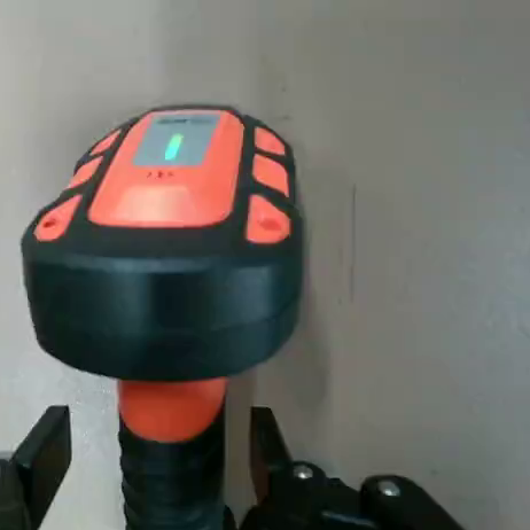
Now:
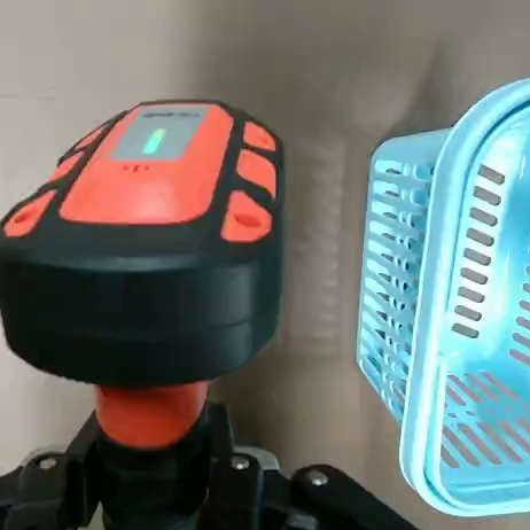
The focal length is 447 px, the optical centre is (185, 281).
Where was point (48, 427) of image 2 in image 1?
out of view
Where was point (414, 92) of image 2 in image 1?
out of view
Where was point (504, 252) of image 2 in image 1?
out of view
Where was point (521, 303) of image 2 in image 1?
out of view
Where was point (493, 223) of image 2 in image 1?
out of view
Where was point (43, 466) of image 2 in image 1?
on the gripper
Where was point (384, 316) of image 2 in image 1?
out of view
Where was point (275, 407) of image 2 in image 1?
out of view
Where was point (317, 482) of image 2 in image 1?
on the gripper
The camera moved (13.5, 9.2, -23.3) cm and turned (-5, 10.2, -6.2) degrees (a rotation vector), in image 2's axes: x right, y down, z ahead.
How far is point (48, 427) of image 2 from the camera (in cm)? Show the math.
Same point in image 1: out of view, so can't triangulate
Estimated depth ≈ 50.3 cm
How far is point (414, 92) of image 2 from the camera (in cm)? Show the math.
Same point in image 1: out of view, so can't triangulate
Estimated depth ≈ 42.2 cm
